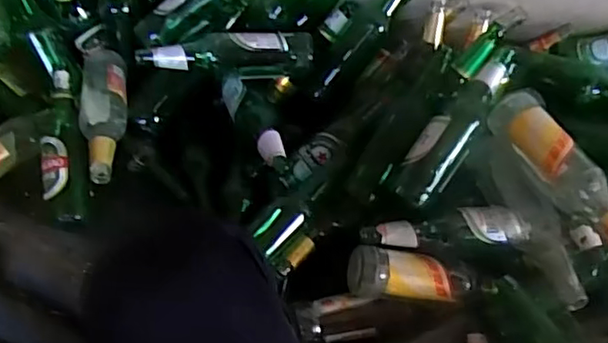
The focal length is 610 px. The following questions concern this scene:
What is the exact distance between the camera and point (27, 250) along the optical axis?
881mm

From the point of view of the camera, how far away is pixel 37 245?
2.911 feet

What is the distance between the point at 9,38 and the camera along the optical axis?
981 millimetres

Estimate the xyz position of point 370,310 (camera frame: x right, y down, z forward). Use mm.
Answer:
(93, 194, 842)

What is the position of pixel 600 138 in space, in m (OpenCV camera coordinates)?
(0.425, -0.047, 0.864)

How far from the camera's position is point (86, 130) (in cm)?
92.3

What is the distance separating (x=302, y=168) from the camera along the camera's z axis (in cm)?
89.6

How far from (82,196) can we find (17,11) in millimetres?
334

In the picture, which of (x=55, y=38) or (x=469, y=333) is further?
(x=55, y=38)

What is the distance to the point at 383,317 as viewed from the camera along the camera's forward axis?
2.763 feet

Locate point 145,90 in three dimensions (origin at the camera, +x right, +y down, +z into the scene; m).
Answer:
(-0.259, -0.132, 1.000)

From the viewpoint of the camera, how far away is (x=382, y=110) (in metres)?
0.88

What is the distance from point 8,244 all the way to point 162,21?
16.08 inches

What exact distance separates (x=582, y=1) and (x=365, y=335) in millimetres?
600

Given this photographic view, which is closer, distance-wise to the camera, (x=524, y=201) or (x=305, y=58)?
(x=524, y=201)

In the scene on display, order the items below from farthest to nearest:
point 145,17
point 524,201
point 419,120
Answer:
point 145,17, point 419,120, point 524,201

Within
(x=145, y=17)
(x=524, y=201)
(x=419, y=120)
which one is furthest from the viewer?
(x=145, y=17)

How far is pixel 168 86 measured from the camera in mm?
1012

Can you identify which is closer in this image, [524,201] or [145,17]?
[524,201]

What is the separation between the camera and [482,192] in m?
0.82

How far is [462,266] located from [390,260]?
104mm

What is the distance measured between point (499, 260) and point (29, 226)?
683 millimetres

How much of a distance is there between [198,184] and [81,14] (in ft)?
1.11
